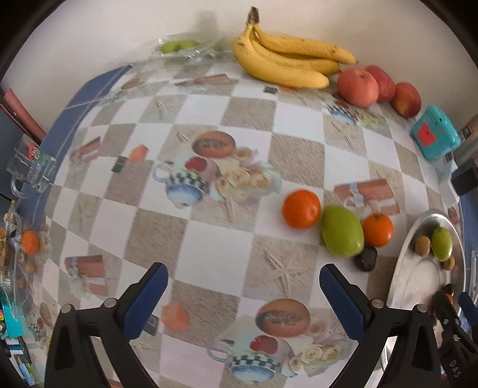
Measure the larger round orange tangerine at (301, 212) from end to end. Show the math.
Physical span ≈ 3.5 cm
Edges: (301, 189), (301, 229)
Span in the image = 229 - 189 = 40 px
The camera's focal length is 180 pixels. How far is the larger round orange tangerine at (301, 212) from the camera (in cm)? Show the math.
Depth = focal length * physical span / span in the image = 180 * 3.5 / 40 = 15.8 cm
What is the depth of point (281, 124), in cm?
20.8
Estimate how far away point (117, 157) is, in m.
0.206
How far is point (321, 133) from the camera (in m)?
0.203
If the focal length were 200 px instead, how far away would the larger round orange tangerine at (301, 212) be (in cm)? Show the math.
Depth = focal length * physical span / span in the image = 200 * 3.5 / 40 = 17.5 cm
